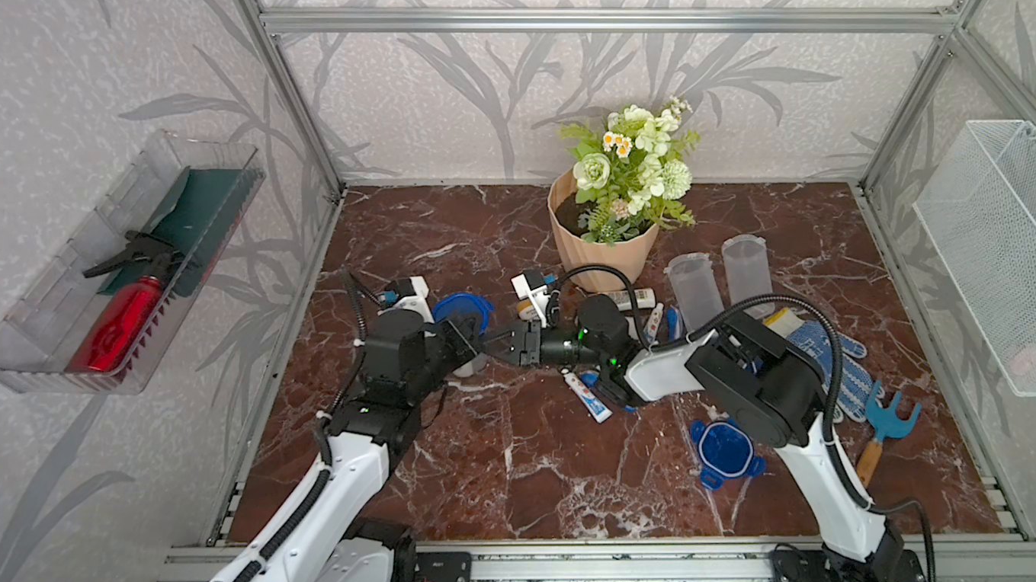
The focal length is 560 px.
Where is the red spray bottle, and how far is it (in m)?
(115, 338), 0.590 m
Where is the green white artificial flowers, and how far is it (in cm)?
(630, 178), 85.9 cm
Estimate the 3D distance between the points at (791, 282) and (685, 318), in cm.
23.8
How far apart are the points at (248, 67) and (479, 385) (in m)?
0.67
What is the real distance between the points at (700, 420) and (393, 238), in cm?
68.7
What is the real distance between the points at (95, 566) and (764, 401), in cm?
79.9
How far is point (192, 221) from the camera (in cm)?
73.1
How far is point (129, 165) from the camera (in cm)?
70.8
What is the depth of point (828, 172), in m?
1.26
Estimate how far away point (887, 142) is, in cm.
116.7
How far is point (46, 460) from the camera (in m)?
0.60
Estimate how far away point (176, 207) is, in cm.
72.2
